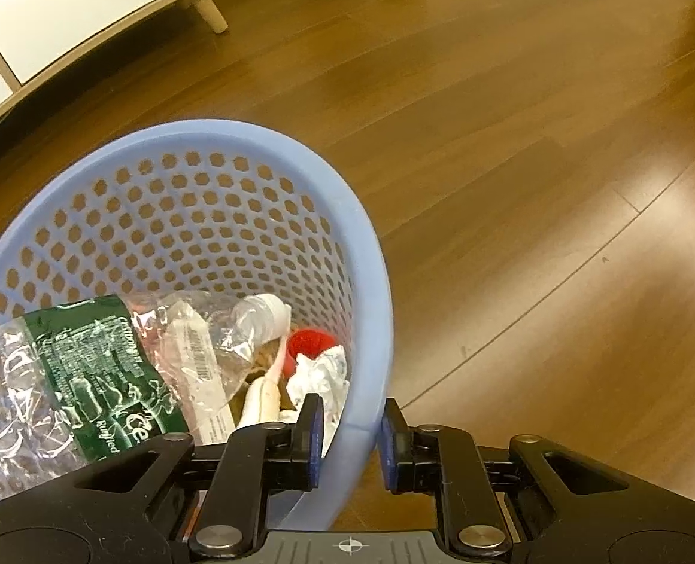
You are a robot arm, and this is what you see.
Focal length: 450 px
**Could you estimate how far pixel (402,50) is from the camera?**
58.9 cm

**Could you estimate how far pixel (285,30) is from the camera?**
66.3 cm

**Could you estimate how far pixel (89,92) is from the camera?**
68.1 cm

